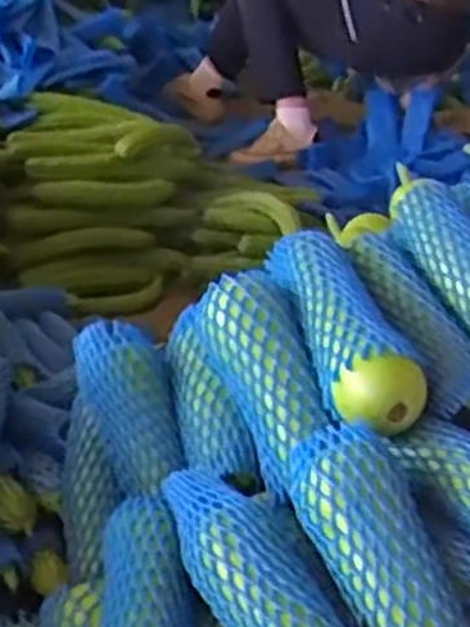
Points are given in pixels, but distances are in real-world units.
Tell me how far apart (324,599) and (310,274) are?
31.5 centimetres

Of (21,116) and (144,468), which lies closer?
(144,468)

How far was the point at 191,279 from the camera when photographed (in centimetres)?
150.9

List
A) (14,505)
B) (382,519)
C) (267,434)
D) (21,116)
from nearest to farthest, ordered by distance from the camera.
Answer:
(382,519)
(267,434)
(14,505)
(21,116)

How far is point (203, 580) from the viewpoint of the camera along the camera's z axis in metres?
0.661

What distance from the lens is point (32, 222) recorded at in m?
1.571

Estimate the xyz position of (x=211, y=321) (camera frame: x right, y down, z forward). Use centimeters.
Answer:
(-2.1, 0.8, 82.3)

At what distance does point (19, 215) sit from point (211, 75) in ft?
2.660

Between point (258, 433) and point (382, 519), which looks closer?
point (382, 519)

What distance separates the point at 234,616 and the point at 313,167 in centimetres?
151.1

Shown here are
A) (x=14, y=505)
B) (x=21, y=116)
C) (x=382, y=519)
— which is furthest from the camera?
(x=21, y=116)

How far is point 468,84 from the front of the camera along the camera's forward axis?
236.3cm

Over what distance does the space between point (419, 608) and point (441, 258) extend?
1.214 feet

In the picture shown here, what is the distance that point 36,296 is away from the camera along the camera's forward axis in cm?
135.0

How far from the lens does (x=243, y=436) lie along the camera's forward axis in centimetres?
79.2

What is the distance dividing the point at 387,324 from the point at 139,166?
0.891 meters

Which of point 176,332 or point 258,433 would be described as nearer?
point 258,433

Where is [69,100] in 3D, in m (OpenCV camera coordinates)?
(-0.303, -0.390, 1.745)

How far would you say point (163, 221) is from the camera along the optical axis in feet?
5.224

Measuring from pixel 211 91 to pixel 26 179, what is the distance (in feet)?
2.583

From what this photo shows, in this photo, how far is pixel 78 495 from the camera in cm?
86.4

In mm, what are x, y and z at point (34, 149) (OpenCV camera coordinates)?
(-335, -271, 1575)

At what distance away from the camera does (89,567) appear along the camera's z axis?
0.807 m
